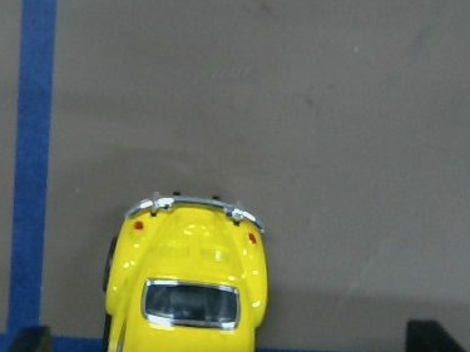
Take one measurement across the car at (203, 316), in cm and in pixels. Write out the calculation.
Real size ≈ 4.6 cm
Edges: (105, 308), (263, 321)
Size in pixels = sqrt((263 - 105)^2 + (321 - 308)^2) = 159 px
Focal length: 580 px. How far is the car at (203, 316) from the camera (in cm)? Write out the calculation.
Distance from the camera = focal length * real size / size in pixels = 580 * 4.6 / 159 = 16.8 cm
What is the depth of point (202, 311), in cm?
15.7
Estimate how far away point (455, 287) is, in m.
0.191
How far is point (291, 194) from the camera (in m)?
0.185
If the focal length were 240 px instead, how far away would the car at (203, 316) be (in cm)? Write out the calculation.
Distance from the camera = focal length * real size / size in pixels = 240 * 4.6 / 159 = 6.9 cm
